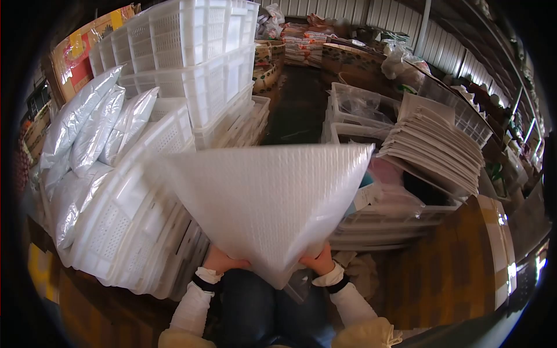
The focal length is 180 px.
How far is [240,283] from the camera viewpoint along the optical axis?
1.263 feet

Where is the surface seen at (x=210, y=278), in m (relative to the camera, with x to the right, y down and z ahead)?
(-0.161, 0.218, 0.318)

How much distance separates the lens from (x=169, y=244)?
346mm

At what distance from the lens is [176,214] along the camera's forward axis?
0.36 m

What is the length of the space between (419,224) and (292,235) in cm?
50.4

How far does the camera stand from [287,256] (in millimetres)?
250

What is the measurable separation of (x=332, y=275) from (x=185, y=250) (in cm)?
39.2

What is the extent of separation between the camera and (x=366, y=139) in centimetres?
67.5

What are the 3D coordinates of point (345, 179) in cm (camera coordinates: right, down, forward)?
(7.7, 0.2, 21.8)

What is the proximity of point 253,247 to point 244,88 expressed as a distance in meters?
0.59

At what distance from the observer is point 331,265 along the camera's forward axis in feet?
1.23

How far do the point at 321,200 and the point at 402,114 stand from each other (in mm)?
808

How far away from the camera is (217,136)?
50.7 cm

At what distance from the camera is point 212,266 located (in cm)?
32.2

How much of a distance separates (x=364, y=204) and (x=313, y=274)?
219 millimetres

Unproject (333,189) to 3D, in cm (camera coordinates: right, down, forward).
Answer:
(6.0, 1.4, 21.9)

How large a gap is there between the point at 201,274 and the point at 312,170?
331mm

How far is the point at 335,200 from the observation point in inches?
9.13
